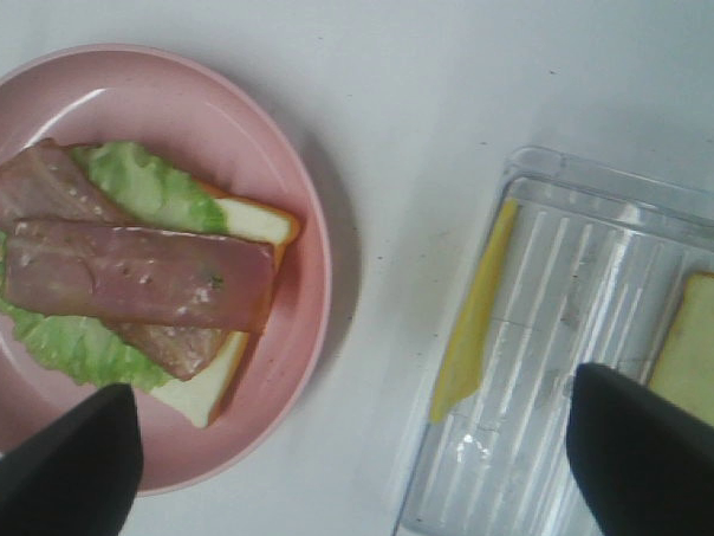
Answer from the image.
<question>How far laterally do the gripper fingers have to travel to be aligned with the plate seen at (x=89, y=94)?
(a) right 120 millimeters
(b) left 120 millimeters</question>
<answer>b</answer>
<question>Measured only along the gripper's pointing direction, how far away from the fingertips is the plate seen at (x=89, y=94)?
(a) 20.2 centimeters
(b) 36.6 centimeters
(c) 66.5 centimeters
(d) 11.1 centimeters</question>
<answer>a</answer>
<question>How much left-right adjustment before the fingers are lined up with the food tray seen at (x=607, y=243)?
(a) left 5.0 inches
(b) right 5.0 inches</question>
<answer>b</answer>
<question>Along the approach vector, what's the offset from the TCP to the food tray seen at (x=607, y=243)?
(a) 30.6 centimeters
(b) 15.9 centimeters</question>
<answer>b</answer>
